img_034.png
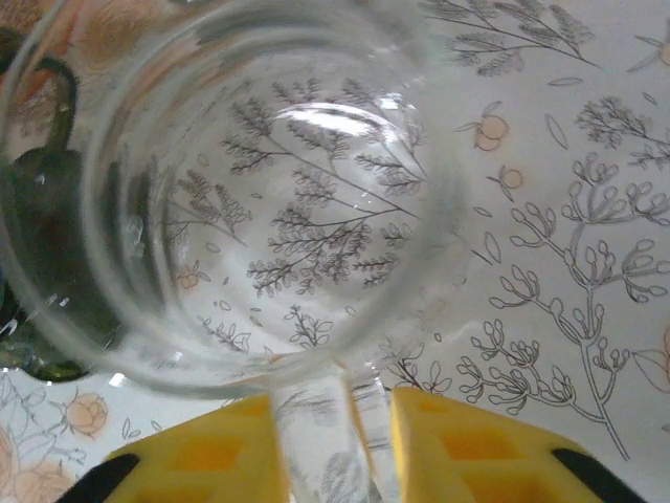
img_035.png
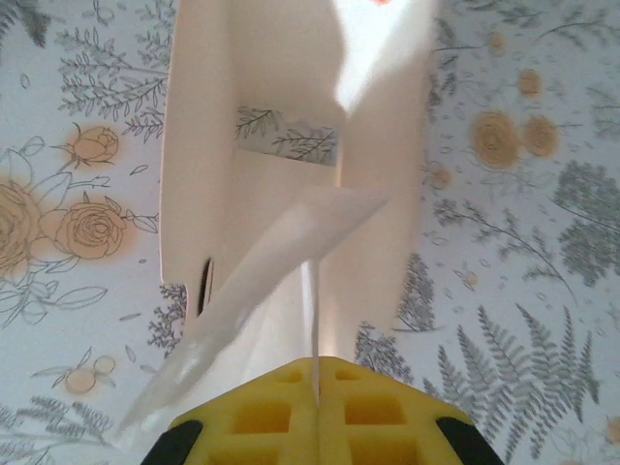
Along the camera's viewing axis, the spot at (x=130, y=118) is one hundred eighty-one millimetres out.
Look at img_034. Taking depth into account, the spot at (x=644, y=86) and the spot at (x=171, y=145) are one hundred eighty-one millimetres apart.
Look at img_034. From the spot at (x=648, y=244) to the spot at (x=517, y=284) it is forty-five millimetres.
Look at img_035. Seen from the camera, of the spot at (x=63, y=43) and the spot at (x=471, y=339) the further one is the spot at (x=471, y=339).
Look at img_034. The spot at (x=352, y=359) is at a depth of one hundred fifty-one millimetres.
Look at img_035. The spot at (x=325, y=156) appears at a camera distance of two hundred eleven millimetres.
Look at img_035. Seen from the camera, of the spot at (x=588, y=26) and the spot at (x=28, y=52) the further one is the spot at (x=588, y=26).
